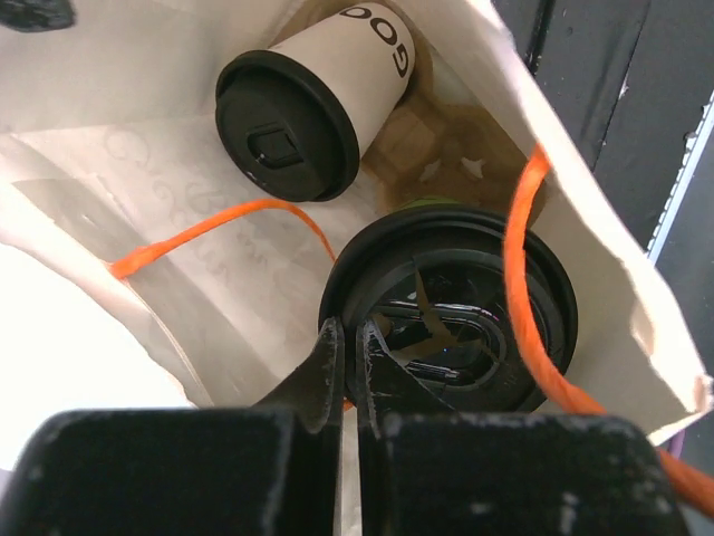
Does the gap between the lens and the point at (x=279, y=152) exceed 9 centimeters?
yes
Does the gap between the lens and the point at (x=218, y=145) exceed 10 centimeters?
yes
Does the gap between the lens and the point at (x=494, y=388) exceed 9.9 centimeters?
yes
Does the gap between the lens and the point at (x=383, y=99) exceed 47 centimeters?
no
Does the gap between the lens and the point at (x=179, y=38) exceed 31 centimeters?
no
Does the gap between the lens and the point at (x=416, y=37) exceed 20 centimeters?
yes
what's the real distance the point at (x=218, y=145) to the point at (x=179, y=38)
Use a full sentence.
The real-world distance between the point at (x=218, y=145) and the point at (x=179, y=38) is approximately 6 centimeters.
Estimate how far from the lens the point at (x=95, y=116) is. Use a full sentence.
The estimated depth of the point at (x=95, y=116) from the camera is 16 centimeters.
